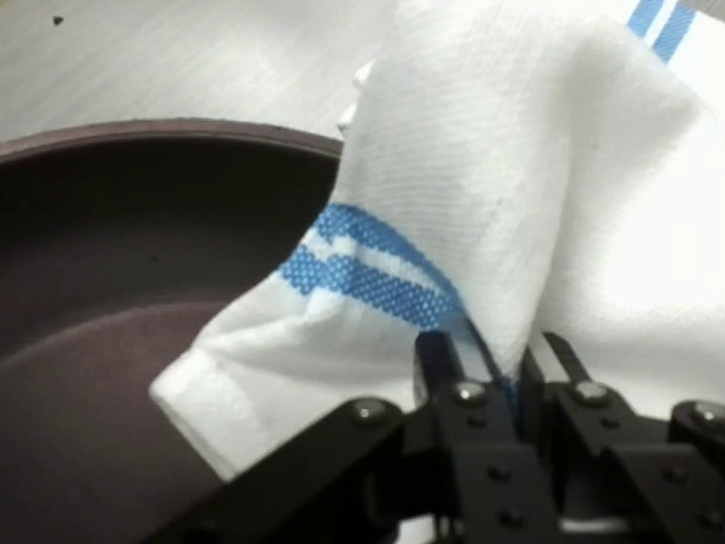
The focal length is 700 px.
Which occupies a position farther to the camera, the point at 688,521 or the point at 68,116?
the point at 68,116

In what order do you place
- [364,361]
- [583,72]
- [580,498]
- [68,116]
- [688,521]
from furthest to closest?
1. [68,116]
2. [364,361]
3. [583,72]
4. [580,498]
5. [688,521]

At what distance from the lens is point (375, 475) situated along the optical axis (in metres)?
0.113

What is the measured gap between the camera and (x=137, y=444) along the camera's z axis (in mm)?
221

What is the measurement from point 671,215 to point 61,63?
24.5 centimetres

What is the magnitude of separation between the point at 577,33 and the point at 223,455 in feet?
0.412

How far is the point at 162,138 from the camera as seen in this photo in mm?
208

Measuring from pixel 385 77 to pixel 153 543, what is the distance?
105 millimetres

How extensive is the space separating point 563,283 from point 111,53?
8.74 inches

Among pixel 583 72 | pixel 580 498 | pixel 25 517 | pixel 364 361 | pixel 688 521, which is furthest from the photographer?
pixel 25 517

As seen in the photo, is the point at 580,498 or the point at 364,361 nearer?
the point at 580,498

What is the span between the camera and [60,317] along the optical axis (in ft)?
0.749

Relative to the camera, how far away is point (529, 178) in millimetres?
147

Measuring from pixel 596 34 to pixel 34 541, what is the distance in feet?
0.673

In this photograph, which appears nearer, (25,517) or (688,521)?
(688,521)

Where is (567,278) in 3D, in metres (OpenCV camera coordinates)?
(0.046, 0.001, 0.160)

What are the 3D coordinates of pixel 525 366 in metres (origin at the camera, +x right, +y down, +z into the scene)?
(0.035, 0.020, 0.151)

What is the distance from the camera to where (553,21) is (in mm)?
142

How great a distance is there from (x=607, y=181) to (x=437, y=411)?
0.225 feet

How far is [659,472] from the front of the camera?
0.100 meters

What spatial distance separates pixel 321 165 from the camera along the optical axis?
21.1 cm

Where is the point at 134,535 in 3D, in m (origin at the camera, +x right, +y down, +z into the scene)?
(-0.069, 0.080, 0.212)

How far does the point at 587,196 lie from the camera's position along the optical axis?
6.16 inches
